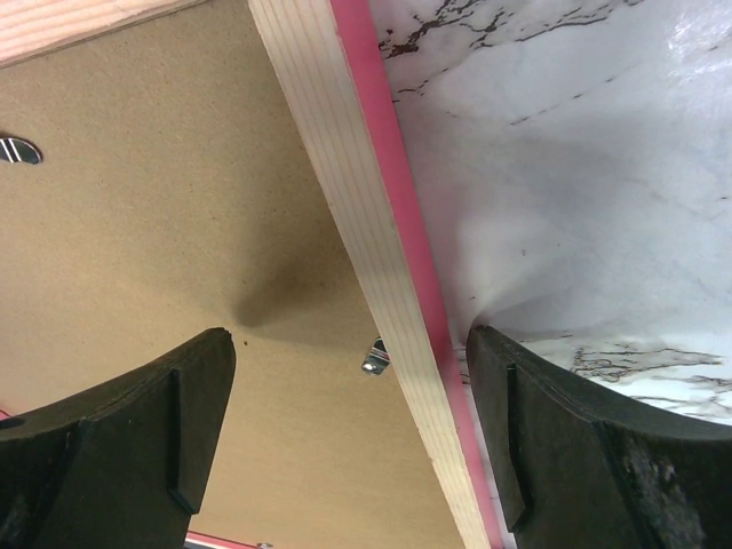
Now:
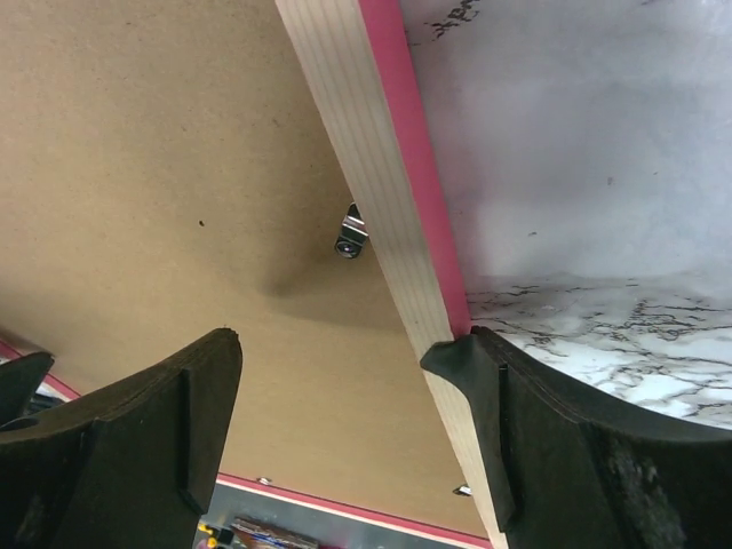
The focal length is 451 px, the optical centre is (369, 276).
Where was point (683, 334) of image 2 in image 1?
[623, 376]
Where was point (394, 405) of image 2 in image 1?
[380, 457]
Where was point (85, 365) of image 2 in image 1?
hidden
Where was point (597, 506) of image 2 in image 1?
on the gripper
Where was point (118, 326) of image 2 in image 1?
hidden
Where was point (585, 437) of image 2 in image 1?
on the gripper
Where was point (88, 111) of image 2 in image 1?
[84, 218]
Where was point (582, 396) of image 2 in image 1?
on the gripper
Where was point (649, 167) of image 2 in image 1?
[554, 240]
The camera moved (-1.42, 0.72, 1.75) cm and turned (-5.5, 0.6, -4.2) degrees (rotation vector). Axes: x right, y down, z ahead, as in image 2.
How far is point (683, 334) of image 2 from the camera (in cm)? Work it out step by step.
Match in image 1: (623, 376)
Lens distortion: small
Without the rotation = (623, 376) rotated by (5.5, -0.6, 4.2) degrees = (606, 349)
Disparity in x = 606 − 683 = -77 px
Pixels from centre = 606 − 369 = 237 px
Depth = (focal length × move right − pixels from centre × move ahead) / disparity = (451 × (-1.42) − 237 × 1.75) / (-77) = (-640.42 − 414.75) / (-77) = -1055.17 / (-77) = 13.7 cm
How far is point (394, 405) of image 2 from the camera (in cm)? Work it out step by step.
Match in image 1: (380, 457)
Lens distortion: small
Without the rotation = (380, 457) rotated by (5.5, -0.6, 4.2) degrees = (364, 409)
Disparity in x = 364 − 394 = -30 px
Pixels from centre = 364 − 369 = -5 px
Depth = (focal length × move right − pixels from centre × move ahead) / disparity = (451 × (-1.42) − (-5) × 1.75) / (-30) = (-640.42 − (-8.75)) / (-30) = -631.67 / (-30) = 21.1 cm
